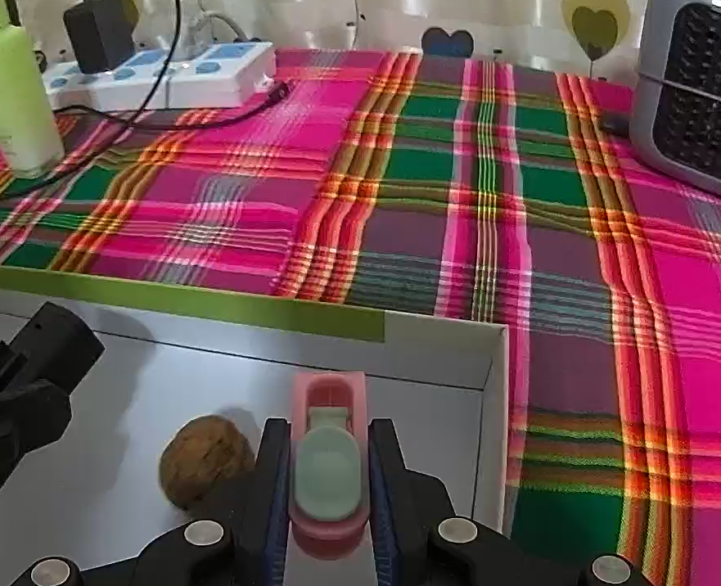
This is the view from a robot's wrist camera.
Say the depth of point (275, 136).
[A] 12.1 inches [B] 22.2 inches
[A] 12.1 inches

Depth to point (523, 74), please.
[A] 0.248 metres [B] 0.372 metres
[B] 0.372 metres

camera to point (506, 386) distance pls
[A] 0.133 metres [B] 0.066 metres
[A] 0.133 metres

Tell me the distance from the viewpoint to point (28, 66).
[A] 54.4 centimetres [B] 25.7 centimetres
[B] 25.7 centimetres

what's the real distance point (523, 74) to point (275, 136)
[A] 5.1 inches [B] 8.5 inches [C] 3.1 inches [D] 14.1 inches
[B] 8.5 inches

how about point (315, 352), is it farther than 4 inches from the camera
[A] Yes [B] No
[A] Yes

